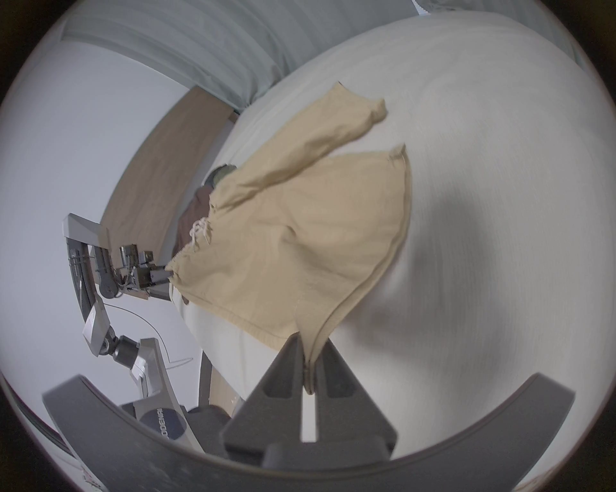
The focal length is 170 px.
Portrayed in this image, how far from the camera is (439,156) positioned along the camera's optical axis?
126 millimetres

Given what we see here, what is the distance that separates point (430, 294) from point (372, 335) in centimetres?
5.9

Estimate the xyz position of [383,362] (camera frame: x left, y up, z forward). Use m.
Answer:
(-0.063, -0.095, 0.112)

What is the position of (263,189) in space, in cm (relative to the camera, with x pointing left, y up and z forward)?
(8.3, 10.7, 29.9)

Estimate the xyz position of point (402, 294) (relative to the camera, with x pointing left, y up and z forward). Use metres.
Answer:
(-0.078, -0.040, 0.122)

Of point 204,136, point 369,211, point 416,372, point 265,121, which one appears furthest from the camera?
point 204,136

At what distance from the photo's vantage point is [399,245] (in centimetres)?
13.2

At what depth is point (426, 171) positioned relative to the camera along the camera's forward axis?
13.3 centimetres

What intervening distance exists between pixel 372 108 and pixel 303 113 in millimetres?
216

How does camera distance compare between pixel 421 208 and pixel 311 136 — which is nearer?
pixel 421 208

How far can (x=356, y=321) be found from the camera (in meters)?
0.139

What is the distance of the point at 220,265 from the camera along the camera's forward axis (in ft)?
0.925

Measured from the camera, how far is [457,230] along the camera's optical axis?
0.344 feet

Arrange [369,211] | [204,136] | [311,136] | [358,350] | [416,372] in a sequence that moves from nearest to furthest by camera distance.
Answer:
[416,372] → [358,350] → [369,211] → [311,136] → [204,136]

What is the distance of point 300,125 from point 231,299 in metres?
0.358

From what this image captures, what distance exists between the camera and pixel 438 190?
12.2 centimetres

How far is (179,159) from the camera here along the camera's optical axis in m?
0.813

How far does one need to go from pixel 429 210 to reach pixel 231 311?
0.888 feet

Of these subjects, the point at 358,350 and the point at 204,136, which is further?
the point at 204,136

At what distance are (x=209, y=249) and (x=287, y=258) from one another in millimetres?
225

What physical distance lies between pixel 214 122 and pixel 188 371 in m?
1.786

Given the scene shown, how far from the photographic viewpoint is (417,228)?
128mm

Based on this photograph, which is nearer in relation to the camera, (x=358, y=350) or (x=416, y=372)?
(x=416, y=372)
